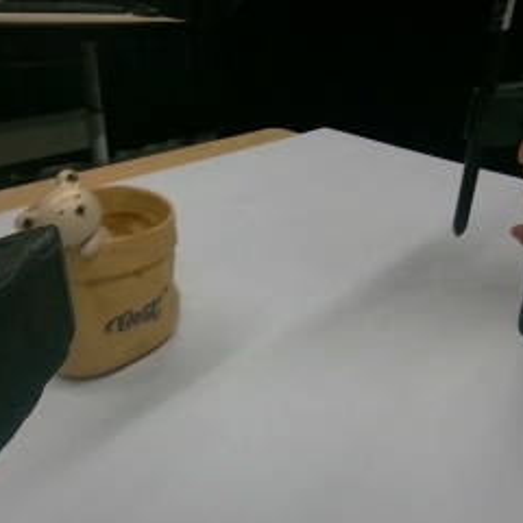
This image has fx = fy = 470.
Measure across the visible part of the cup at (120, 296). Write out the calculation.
True span ≈ 10.3 cm
Endpoints: (118, 369), (125, 186)
Span in the image = √((125 − 118)² + (369 − 186)²) = 183 px
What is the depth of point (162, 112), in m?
2.588
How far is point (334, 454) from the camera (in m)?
0.216
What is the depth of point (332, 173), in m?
0.558
